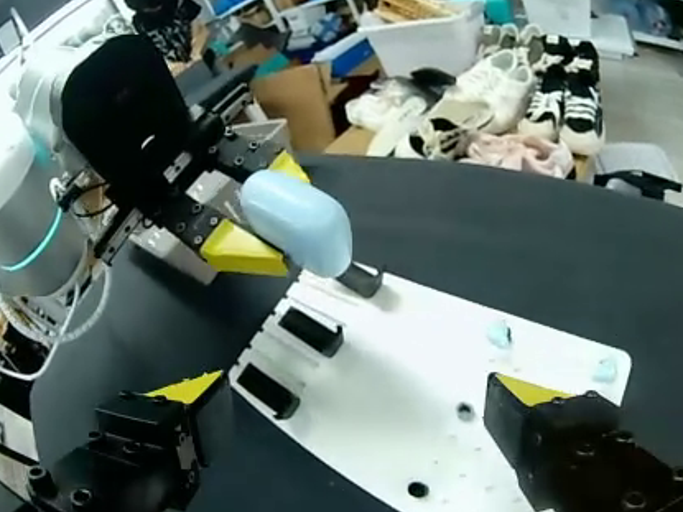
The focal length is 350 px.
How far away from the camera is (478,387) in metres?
0.210

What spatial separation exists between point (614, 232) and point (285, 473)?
0.340m

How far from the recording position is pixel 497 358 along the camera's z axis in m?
0.216

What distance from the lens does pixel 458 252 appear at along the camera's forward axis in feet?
0.971

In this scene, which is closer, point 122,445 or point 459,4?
point 122,445

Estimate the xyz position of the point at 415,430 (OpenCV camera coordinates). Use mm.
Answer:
(48, 118, 208)

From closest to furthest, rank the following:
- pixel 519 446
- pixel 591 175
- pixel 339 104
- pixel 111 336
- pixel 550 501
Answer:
pixel 550 501 → pixel 519 446 → pixel 111 336 → pixel 591 175 → pixel 339 104

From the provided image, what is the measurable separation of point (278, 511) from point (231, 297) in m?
0.237

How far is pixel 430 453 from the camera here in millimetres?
194

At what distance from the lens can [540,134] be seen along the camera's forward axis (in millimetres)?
646

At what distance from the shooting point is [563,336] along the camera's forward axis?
0.203 meters

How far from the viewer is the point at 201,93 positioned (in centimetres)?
131.0

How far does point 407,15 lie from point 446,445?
1.298m

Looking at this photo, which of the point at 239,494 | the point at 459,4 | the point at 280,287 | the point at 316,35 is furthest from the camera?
the point at 316,35

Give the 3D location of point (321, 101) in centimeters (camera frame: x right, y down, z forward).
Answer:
(-9.4, -69.2, 144.6)

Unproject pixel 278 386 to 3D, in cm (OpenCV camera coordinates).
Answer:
(-4.9, 10.1, 25.3)

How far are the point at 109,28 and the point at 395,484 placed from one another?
5.278 ft

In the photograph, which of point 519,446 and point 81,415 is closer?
point 519,446

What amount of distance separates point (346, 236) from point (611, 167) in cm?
149.5

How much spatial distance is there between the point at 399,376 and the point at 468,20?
109.4cm

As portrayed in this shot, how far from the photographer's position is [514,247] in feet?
0.897

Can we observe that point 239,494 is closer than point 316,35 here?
Yes

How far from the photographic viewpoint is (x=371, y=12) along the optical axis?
3.475 ft
